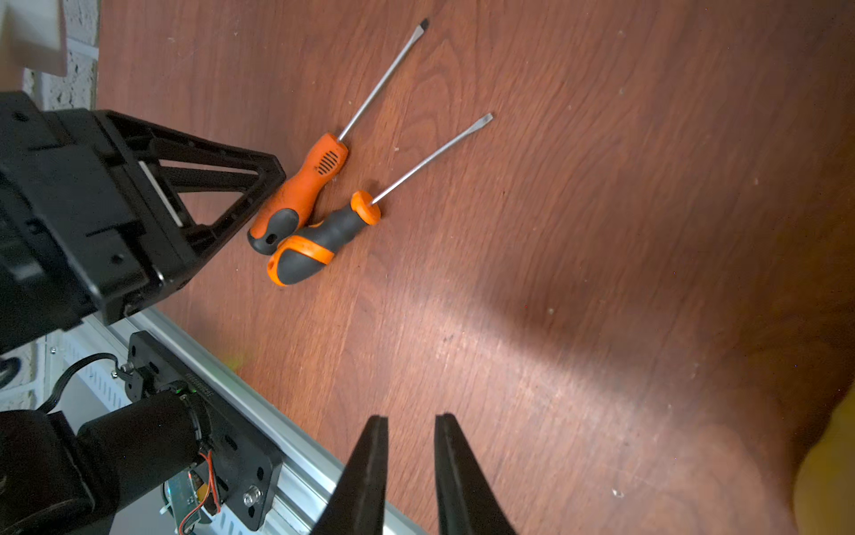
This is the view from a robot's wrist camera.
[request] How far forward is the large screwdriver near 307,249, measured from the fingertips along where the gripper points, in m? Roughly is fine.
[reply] In the pointing direction, the distance still to close between the jaws and the large screwdriver near 307,249 is 0.10 metres.
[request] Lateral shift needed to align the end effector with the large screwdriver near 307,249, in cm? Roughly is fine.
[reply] The side-to-side move that centers the gripper on the large screwdriver near 307,249 is 6 centimetres to the left.
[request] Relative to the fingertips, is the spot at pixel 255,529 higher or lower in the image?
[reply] The spot at pixel 255,529 is lower in the image.
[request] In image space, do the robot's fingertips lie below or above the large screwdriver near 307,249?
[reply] The robot's fingertips appear below the large screwdriver near 307,249 in the camera image.
